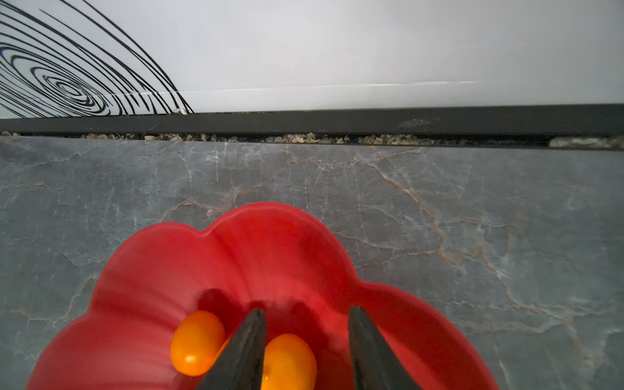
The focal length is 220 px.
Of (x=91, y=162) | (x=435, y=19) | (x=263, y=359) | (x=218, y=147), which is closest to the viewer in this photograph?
(x=263, y=359)

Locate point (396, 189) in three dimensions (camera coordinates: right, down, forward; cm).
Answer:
(6.3, -0.2, 15.2)

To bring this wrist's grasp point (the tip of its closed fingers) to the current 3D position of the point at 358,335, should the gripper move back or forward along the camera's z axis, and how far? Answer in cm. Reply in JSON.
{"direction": "back", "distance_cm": 1.8}

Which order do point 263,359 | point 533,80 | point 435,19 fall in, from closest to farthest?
point 263,359
point 435,19
point 533,80

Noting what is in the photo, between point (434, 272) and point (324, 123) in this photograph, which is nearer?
point (434, 272)

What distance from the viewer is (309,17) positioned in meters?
0.133

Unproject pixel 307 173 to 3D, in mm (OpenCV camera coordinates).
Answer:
(2, -15, 170)

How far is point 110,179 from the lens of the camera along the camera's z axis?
0.223m

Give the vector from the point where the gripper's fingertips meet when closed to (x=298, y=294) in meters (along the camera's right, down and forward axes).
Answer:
(-0.003, 0.009, 0.043)

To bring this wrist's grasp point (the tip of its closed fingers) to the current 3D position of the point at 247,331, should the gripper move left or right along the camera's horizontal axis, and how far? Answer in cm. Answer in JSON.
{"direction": "left", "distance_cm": 1.9}

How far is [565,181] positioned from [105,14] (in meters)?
0.321

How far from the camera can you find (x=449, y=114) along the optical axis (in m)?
0.172

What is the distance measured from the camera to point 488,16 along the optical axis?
4.54 inches

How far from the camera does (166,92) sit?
22.6 centimetres

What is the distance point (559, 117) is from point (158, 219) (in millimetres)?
321

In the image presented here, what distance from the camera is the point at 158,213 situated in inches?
7.81

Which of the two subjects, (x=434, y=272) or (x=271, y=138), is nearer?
(x=434, y=272)

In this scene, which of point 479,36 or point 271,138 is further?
point 271,138

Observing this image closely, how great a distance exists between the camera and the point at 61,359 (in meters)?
0.133

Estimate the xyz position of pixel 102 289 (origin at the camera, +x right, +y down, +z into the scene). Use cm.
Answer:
(-12.4, 5.5, 13.3)

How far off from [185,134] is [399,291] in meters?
0.239

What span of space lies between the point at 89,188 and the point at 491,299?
0.353m

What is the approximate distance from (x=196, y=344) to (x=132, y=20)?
8.37 inches

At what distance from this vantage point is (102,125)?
26.9cm

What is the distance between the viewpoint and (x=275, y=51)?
0.159m

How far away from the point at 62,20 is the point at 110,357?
0.770ft

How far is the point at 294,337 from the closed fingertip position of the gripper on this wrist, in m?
0.042
